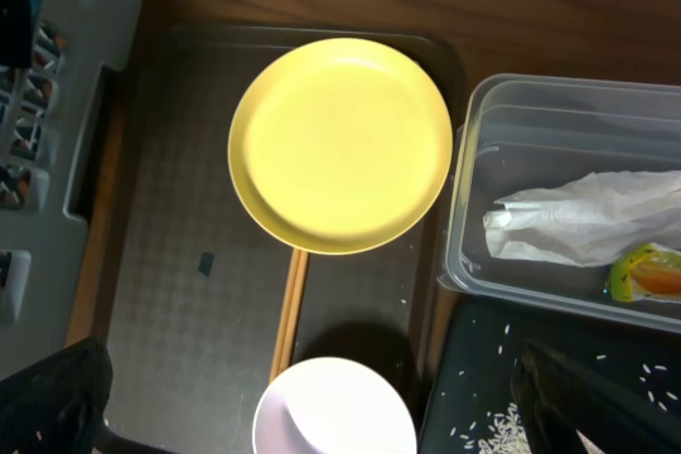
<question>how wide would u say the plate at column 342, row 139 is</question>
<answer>For the plate at column 342, row 139, the width is 7.3 inches.</answer>
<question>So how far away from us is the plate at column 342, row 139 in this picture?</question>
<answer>The distance from the camera to the plate at column 342, row 139 is 14.2 inches.</answer>
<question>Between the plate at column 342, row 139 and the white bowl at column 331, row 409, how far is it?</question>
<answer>Measured point to point, the white bowl at column 331, row 409 and the plate at column 342, row 139 are 9.0 inches apart.</answer>
